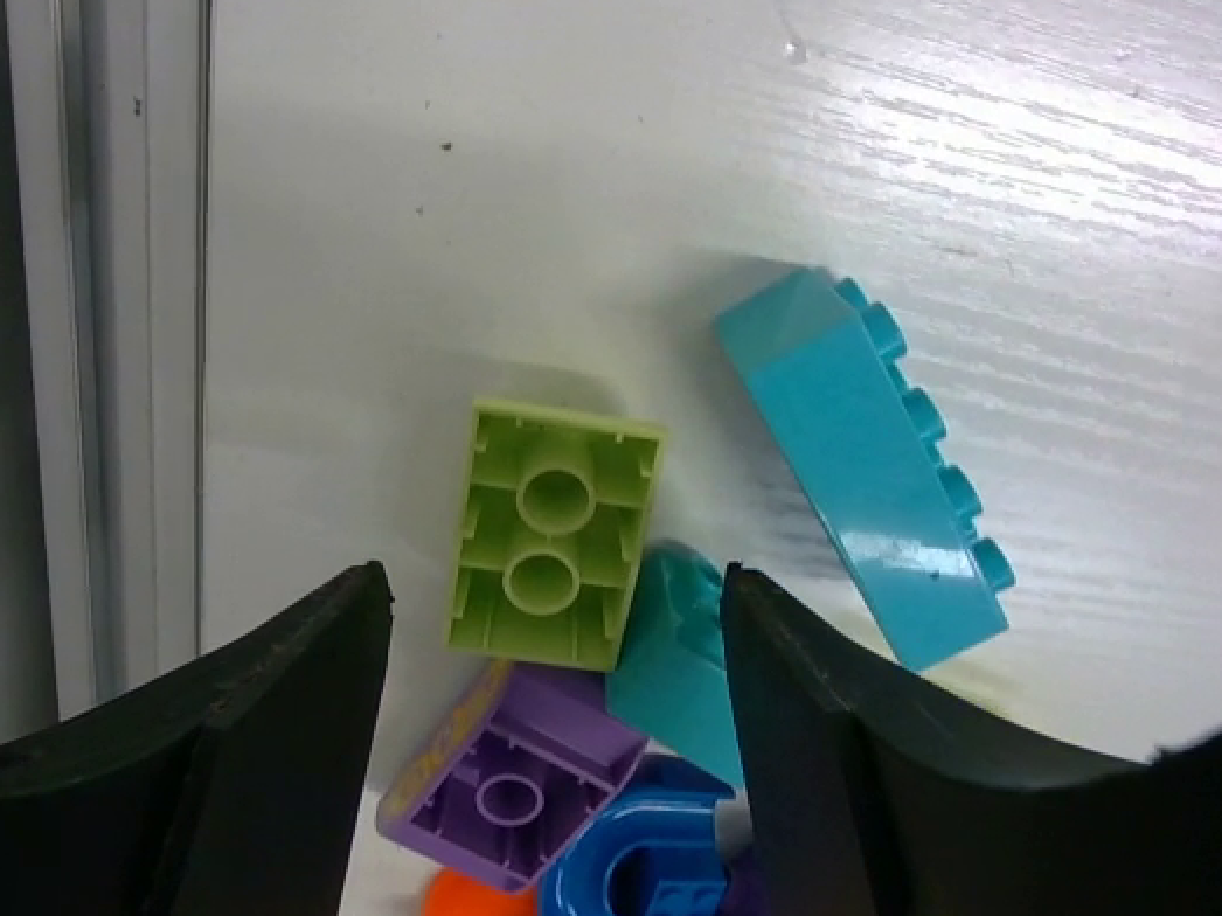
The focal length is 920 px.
To put the cyan lego at 814,351 where the lime-green lego brick at 561,484 is, should it go right or left in the photo?
Left
In terms of width, is the cyan lego at 814,351 larger than 5 centimetres?
No
Is a gripper opening of 1 centimetre too small to fit around the lime-green lego brick at 561,484?
Yes
